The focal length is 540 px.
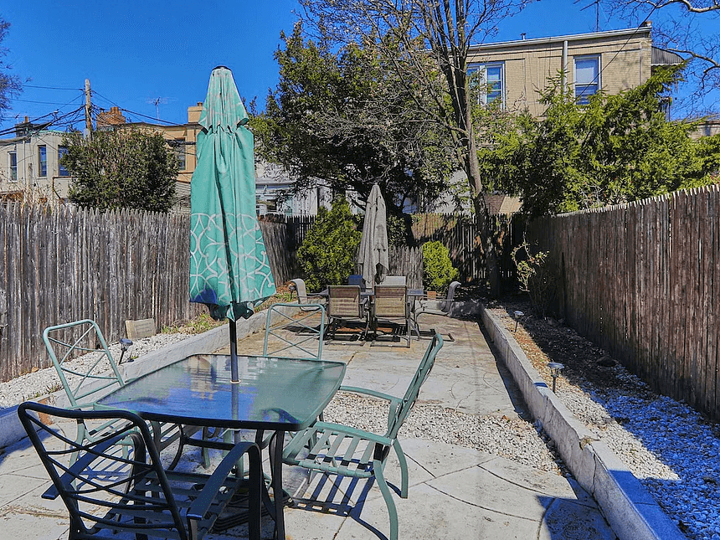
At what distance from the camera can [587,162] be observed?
32.9ft

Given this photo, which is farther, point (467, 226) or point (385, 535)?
point (467, 226)

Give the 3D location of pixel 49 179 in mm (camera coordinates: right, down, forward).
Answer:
(-16291, -4747, 27406)

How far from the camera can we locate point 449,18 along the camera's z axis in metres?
10.6

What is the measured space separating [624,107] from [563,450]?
7.56 metres

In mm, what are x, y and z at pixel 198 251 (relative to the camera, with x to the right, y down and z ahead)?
(-964, -110, 3171)

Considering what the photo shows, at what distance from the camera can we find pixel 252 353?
813 centimetres

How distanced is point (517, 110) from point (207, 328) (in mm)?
12938

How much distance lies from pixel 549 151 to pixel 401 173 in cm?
539

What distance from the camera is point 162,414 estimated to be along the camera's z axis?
2586 millimetres

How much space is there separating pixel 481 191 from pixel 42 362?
344 inches

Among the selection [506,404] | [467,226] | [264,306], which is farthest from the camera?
[467,226]

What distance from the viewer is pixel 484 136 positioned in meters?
14.4

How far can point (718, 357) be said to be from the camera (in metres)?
4.16

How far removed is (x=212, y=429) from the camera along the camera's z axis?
4.20m

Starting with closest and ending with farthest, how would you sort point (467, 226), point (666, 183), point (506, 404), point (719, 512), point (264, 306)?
point (719, 512)
point (506, 404)
point (666, 183)
point (264, 306)
point (467, 226)

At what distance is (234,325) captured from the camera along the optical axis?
134 inches

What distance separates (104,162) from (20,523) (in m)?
13.3

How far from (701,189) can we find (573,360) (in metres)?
2.62

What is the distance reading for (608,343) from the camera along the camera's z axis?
22.2ft

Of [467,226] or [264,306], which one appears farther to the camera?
[467,226]

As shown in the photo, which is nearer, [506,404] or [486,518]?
[486,518]

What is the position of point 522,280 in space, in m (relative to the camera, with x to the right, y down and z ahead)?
(3.06, 0.19, 10.42)
